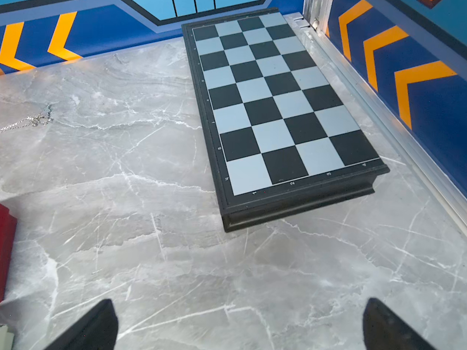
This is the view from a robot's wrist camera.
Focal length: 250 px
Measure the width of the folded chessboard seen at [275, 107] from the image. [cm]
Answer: 15.5
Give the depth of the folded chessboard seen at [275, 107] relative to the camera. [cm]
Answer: 27.8
